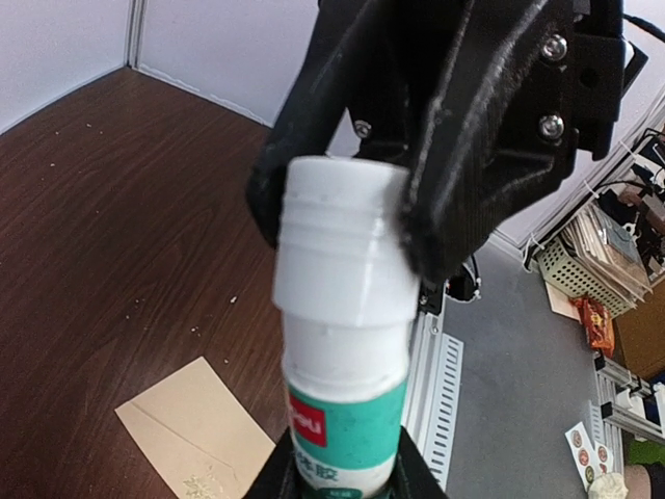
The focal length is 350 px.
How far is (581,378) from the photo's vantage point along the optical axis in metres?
0.54

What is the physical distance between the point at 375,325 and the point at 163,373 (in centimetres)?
33.5

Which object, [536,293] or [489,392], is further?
[536,293]

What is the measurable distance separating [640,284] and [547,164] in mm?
793

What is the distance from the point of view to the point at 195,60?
2.054 feet

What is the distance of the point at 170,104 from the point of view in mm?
569

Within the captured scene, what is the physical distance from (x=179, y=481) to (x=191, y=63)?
0.76 metres

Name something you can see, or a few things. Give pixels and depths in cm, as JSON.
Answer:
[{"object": "teal-and-white plastic glue stick", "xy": [343, 421], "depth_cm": 5.4}]

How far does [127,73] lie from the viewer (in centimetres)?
58.5

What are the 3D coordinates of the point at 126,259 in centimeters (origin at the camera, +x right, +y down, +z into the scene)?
(-25.6, -0.1, 36.3)

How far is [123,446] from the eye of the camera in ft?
0.82

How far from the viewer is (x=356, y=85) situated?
0.07m

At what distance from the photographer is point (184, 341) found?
13.31 inches

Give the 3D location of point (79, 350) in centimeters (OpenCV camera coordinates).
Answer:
(-26.7, 9.2, 28.0)

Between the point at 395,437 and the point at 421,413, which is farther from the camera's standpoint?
the point at 421,413

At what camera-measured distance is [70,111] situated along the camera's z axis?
0.46 meters

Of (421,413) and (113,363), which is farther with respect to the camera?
(421,413)

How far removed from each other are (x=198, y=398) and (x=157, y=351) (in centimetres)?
6.6
